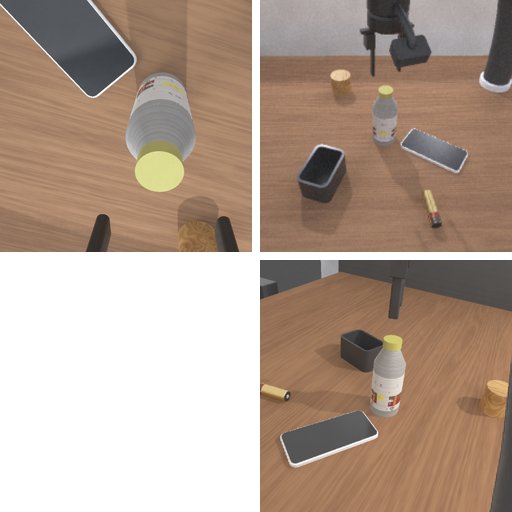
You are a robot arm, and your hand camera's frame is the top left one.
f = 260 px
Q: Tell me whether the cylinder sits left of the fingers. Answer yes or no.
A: no
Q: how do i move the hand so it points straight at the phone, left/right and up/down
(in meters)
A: Translate 0.088 m to the left and 0.058 m up.
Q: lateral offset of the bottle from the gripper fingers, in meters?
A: Around 0.002 m to the left.
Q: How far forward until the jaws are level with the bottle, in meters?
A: Roughly 0.066 m ahead of the tips.
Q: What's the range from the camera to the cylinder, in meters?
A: Roughly 0.337 m.
